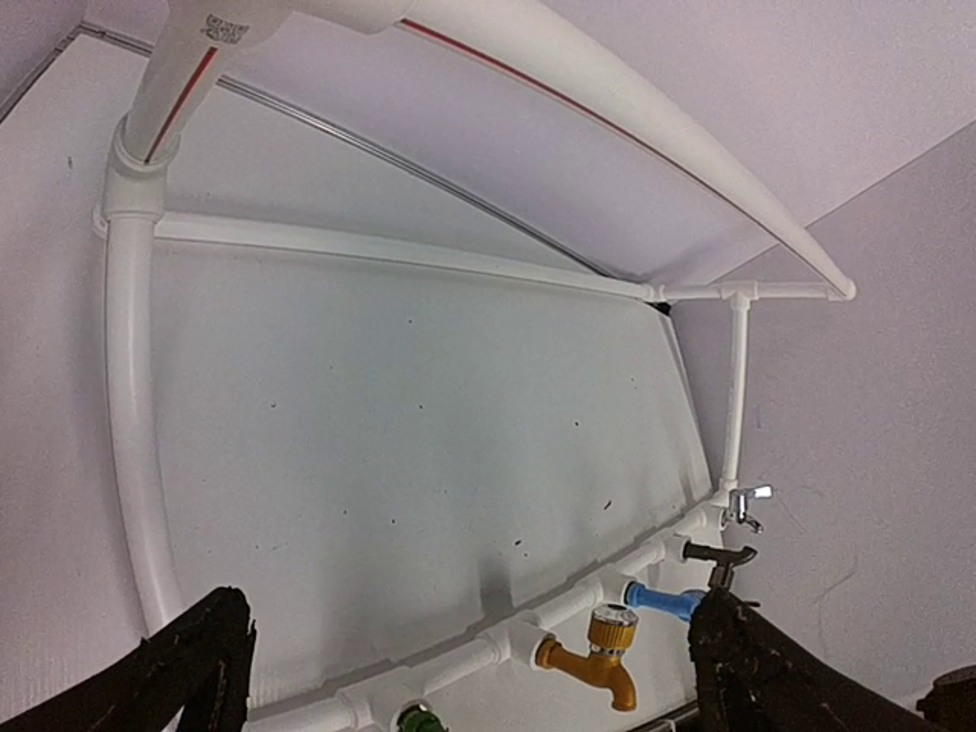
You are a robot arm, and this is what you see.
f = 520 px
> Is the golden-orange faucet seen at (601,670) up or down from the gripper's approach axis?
Down.
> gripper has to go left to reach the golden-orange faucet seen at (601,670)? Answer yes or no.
No.
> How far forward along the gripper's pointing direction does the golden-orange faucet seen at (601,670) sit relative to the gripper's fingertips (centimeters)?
Approx. 15.3 cm.
